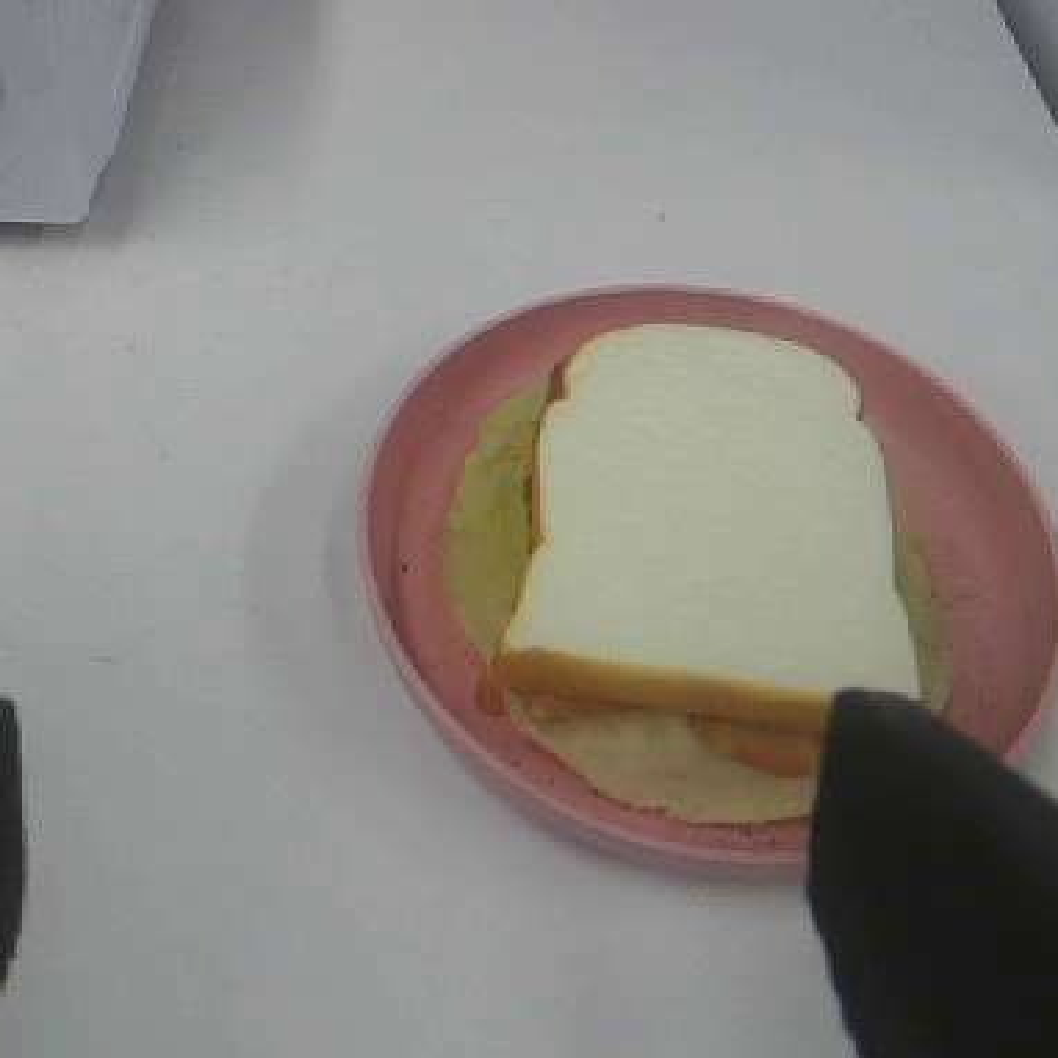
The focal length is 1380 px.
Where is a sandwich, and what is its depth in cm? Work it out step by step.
Location: (682, 555)
Endpoints: (593, 340), (775, 816)
Apparent size = sqrt((775 - 593)^2 + (816 - 340)^2) = 510 px
True size ≈ 14.8 cm
Depth = focal length * true size / apparent size = 1380 * 14.8 / 510 = 40.0 cm
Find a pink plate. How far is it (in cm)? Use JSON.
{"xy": [990, 541], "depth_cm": 42.0}
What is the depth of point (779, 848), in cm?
35.2
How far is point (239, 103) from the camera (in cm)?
59.8
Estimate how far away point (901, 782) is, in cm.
10.3
